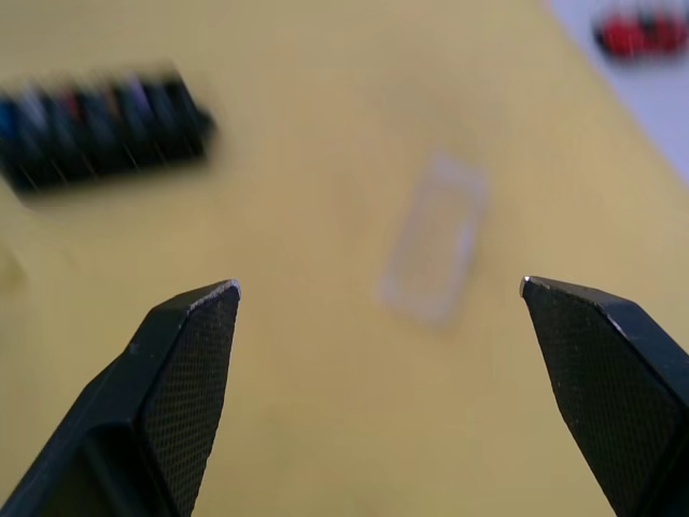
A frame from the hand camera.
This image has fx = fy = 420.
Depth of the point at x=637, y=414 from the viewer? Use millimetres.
64 mm
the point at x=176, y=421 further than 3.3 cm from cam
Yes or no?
Yes
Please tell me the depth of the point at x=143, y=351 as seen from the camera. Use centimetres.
6.4 cm
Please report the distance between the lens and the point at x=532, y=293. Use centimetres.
10.0 cm
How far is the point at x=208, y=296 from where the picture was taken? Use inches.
3.3 in
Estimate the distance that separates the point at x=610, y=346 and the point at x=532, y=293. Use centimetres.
3.1 cm
